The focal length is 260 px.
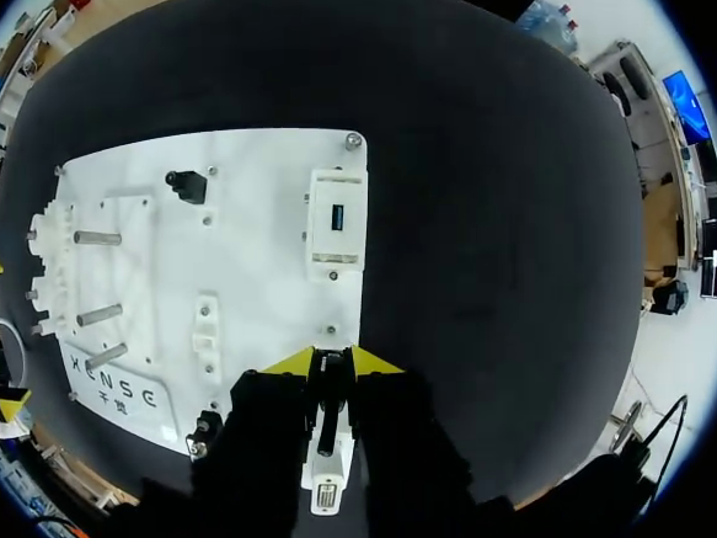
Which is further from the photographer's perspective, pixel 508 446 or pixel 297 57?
pixel 508 446

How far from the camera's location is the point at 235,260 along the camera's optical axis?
0.140 meters

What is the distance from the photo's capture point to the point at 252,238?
14.1cm

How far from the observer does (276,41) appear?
13.7cm

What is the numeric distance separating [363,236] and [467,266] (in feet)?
0.263

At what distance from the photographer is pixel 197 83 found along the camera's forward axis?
13.2cm

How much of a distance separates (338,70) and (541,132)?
0.595ft

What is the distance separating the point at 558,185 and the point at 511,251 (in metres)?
0.090

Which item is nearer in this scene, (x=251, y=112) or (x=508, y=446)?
(x=251, y=112)

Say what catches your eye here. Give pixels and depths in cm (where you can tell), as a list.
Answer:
- short black Ethernet plug (327, 401): 8.8 cm
- small white socket block (324, 491)
- blue port (336, 225): 12.5 cm

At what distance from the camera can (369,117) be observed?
0.149 metres

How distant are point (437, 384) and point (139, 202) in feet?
0.792

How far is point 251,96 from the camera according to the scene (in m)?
0.139

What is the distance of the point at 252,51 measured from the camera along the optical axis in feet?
0.444

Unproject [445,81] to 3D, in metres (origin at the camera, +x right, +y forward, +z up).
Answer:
(0.070, 0.153, 0.142)

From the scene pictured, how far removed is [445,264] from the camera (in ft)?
0.527

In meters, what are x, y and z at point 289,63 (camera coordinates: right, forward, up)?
(-0.048, 0.140, 0.148)
